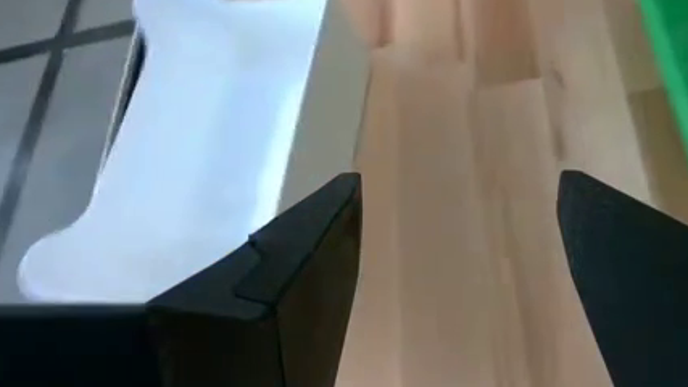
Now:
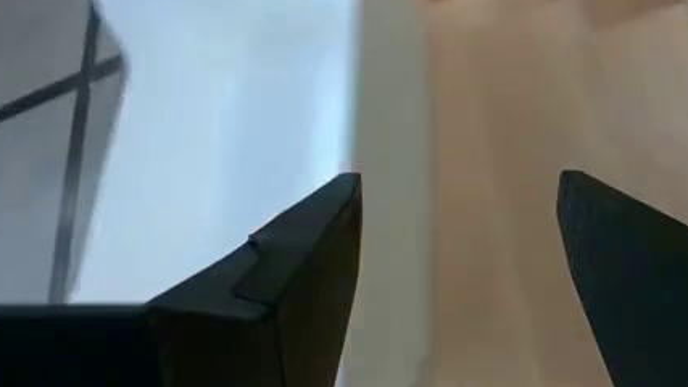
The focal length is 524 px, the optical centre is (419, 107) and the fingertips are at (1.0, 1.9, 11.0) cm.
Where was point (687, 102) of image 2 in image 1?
[528, 148]
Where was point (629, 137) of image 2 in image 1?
[487, 167]
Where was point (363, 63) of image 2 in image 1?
[314, 90]
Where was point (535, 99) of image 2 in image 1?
[433, 129]
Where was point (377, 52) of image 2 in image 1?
[326, 80]
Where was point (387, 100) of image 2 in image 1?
[328, 114]
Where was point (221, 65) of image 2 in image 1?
[216, 68]
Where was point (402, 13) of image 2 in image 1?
[351, 53]
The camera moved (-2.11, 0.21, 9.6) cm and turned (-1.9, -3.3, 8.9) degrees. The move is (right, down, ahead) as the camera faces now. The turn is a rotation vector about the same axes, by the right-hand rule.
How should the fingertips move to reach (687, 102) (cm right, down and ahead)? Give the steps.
In image 1: (528, 148)
Lens distortion: small
Corrected for the turn = (528, 148) rotated by (1.9, 3.3, -8.9) degrees = (563, 111)
Parallax in x = 563 - 687 = -124 px
Pixels from centre = 563 - 419 = 144 px
Depth = (focal length × move right - pixels from centre × move ahead) / parallax = (524 × (-2.11) - 144 × 9.6) / (-124) = (-1105.64 - 1382.4) / (-124) = -2488.04 / (-124) = 20.1 cm
Right of the camera = (x - centre x) × depth / focal length = (687 - 419) × 20.1 / 524 = 10.3 cm
Down from the camera = (y - centre y) × depth / focal length = (102 - 107) × 20.1 / 524 = -0.2 cm
From the fingertips = (right, down, depth) - fingertips = (10.3, -0.2, 20.1) - (1.0, 1.9, 11.0) = (9.3, -2.1, 9.1) cm
Between the fingers? no
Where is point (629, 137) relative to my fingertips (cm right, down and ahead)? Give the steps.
In image 1: (487, 167)
Lens distortion: small
Corrected for the turn = (487, 167) rotated by (1.9, 3.3, -8.9) degrees = (525, 136)
Parallax in x = 525 - 629 = -104 px
Pixels from centre = 525 - 419 = 106 px
Depth = (focal length × move right - pixels from centre × move ahead) / parallax = (524 × (-2.11) - 106 × 9.6) / (-104) = (-1105.64 - 1017.6) / (-104) = -2123.24 / (-104) = 20.4 cm
Right of the camera = (x - centre x) × depth / focal length = (629 - 419) × 20.4 / 524 = 8.2 cm
Down from the camera = (y - centre y) × depth / focal length = (137 - 107) × 20.4 / 524 = 1.2 cm
From the fingertips = (right, down, depth) - fingertips = (8.2, 1.2, 20.4) - (1.0, 1.9, 11.0) = (7.2, -0.7, 9.4) cm
Between the fingers? no
